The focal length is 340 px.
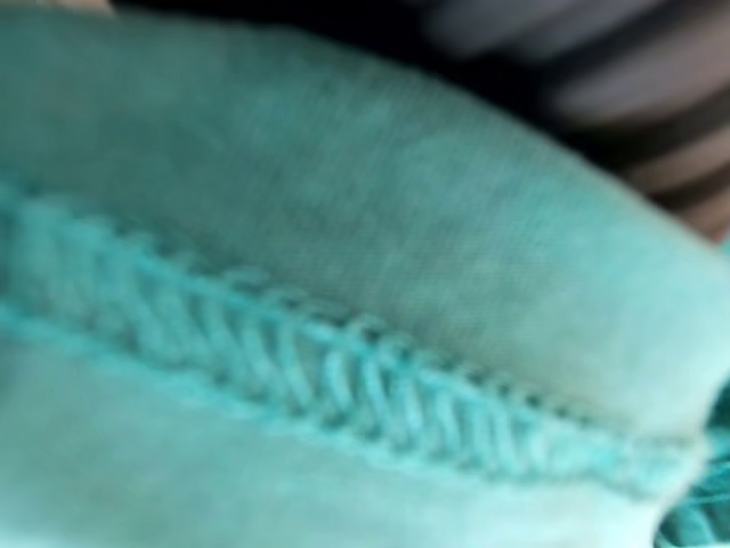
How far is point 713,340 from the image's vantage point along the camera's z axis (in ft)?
0.209

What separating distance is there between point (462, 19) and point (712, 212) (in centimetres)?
6.3

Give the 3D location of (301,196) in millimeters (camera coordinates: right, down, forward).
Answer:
(-11, -13, 51)

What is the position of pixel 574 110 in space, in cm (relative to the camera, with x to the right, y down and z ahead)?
(3.5, -3.1, 6.1)

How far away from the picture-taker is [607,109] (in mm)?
60

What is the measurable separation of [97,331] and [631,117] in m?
0.090

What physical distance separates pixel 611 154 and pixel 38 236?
93 mm

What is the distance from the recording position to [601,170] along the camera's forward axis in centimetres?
6.7

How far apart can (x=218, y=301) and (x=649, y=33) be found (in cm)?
7.5

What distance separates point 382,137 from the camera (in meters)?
0.053

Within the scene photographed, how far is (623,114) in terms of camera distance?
0.197 feet

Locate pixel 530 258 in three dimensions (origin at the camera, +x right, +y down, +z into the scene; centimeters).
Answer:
(2.5, -0.4, 5.6)

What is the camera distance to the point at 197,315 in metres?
0.048

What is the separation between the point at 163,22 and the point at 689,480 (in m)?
0.121

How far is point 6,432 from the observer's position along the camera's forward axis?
46 millimetres

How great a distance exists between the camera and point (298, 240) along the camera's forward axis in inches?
2.02

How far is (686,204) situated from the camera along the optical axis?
7.0 centimetres
